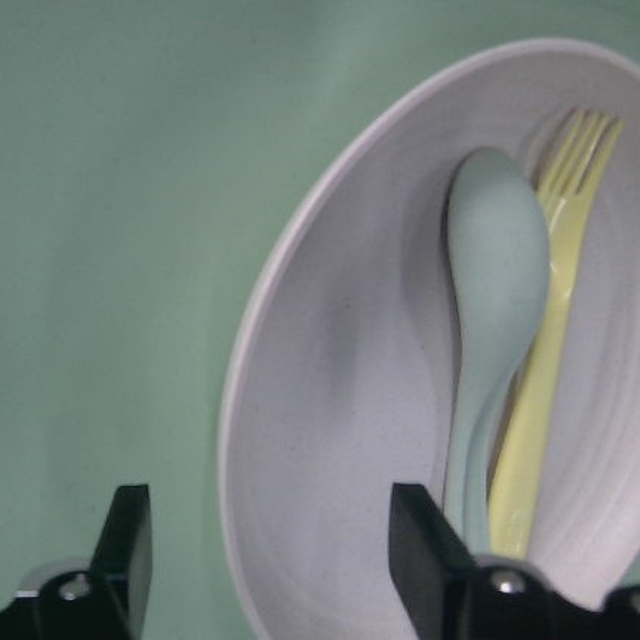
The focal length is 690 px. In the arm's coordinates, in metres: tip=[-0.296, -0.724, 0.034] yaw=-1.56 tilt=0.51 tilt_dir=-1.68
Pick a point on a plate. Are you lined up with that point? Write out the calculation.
Plate: pixel (344, 371)
Going straight down, the gripper lands at: (221, 479)
Gap right in the image ≈ 0.042 m
Gap up in the image ≈ 0.022 m
Image right, in the arm's axes = (cos(yaw), sin(yaw)) = (cos(-1.56), sin(-1.56)) = (0.011, -1.000)
Image up, in the arm's axes = (-sin(yaw), cos(yaw)) = (1.000, 0.011)
Move = gap right × image right + gap up × image up = 0.042 × (0.011, -1.000) + 0.022 × (1.000, 0.011) = (0.022, -0.042) m
New position = tip + move = (-0.296, -0.724) + (0.022, -0.042) = (-0.274, -0.766) m
Length of the move = √(0.022² + (-0.042)²) = 0.047 m
Lined up (within 0.02 m)? 0.047 ≥ 0.02, so no
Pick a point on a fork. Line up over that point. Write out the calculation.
Fork: pixel (571, 178)
Going straight down, the gripper lands at: (221, 479)
Gap right in the image ≈ 0.120 m
Gap up in the image ≈ 0.073 m
Image right, in the arm's axes = (cos(yaw), sin(yaw)) = (cos(-1.56), sin(-1.56)) = (0.011, -1.000)
Image up, in the arm's axes = (-sin(yaw), cos(yaw)) = (1.000, 0.011)
Move = gap right × image right + gap up × image up = 0.120 × (0.011, -1.000) + 0.073 × (1.000, 0.011) = (0.074, -0.119) m
New position = tip + move = (-0.296, -0.724) + (0.074, -0.119) = (-0.222, -0.843) m
Length of the move = √(0.074² + (-0.119)²) = 0.140 m
Lined up to begin with (within 0.02 m)? 0.140 ≥ 0.02, so no
